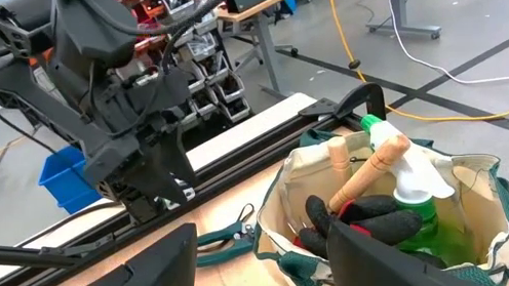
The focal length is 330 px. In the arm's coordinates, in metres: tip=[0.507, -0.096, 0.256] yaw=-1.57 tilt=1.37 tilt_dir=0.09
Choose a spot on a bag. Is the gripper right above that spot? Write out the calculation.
Bag: pixel (473, 214)
Where the gripper would land: below the image
Offset right in the image ≈ 0.128 m
Offset up in the image ≈ 0.112 m
Image right, in the arm's axes = (cos(yaw), sin(yaw)) = (cos(-1.57), sin(-1.57)) = (0.001, -1.000)
Image up, in the arm's axes = (-sin(yaw), cos(yaw)) = (1.000, 0.001)
Move = offset right × image right + offset up × image up = 0.128 × (0.001, -1.000) + 0.112 × (1.000, 0.001) = (0.112, -0.128) m
Target = tip + move = (0.507, -0.096) + (0.112, -0.128) = (0.619, -0.224) m
Distance to move = √(0.112² + (-0.128)²) = 0.170 m
Lined up (within 0.02 m)? 0.170 ≥ 0.02, so no
